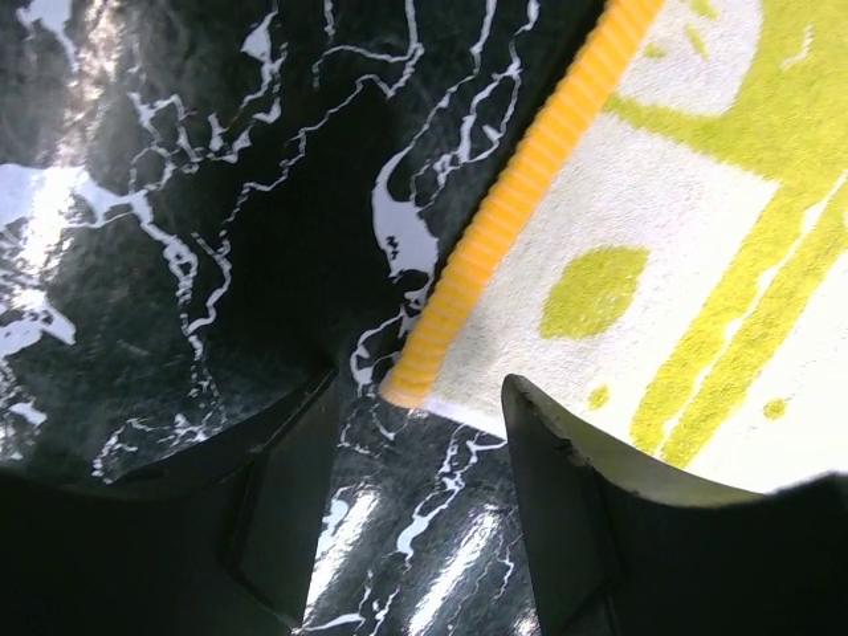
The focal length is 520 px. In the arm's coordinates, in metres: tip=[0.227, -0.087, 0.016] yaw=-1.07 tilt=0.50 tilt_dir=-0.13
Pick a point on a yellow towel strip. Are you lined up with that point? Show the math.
Yellow towel strip: pixel (570, 111)
Where the gripper would land: (414, 380)
Offset right in the picture ≈ 0.042 m
Offset up in the picture ≈ 0.074 m
Picture right, in the arm's axes = (cos(yaw), sin(yaw)) = (cos(-1.07), sin(-1.07)) = (0.480, -0.877)
Picture up, in the arm's axes = (-sin(yaw), cos(yaw)) = (0.877, 0.480)
Move = offset right * picture right + offset up * picture up = 0.042 * (0.480, -0.877) + 0.074 * (0.877, 0.480) = (0.085, -0.001) m
Goal = tip + move = (0.227, -0.087) + (0.085, -0.001) = (0.312, -0.088) m
Distance to move = sqrt(0.085^2 + (-0.001)^2) = 0.085 m
Lined up (within 0.02 m)? 0.085 >= 0.02, so no
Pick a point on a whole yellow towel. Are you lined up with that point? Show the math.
Whole yellow towel: pixel (667, 292)
Where the gripper would land: (414, 380)
Offset right in the picture ≈ 0.089 m
Offset up in the picture ≈ 0.017 m
Picture right, in the arm's axes = (cos(yaw), sin(yaw)) = (cos(-1.07), sin(-1.07)) = (0.480, -0.877)
Picture up, in the arm's axes = (-sin(yaw), cos(yaw)) = (0.877, 0.480)
Move = offset right * picture right + offset up * picture up = 0.089 * (0.480, -0.877) + 0.017 * (0.877, 0.480) = (0.058, -0.070) m
Goal = tip + move = (0.227, -0.087) + (0.058, -0.070) = (0.285, -0.157) m
Distance to move = sqrt(0.058^2 + (-0.070)^2) = 0.091 m
Lined up (within 0.02 m)? 0.091 >= 0.02, so no
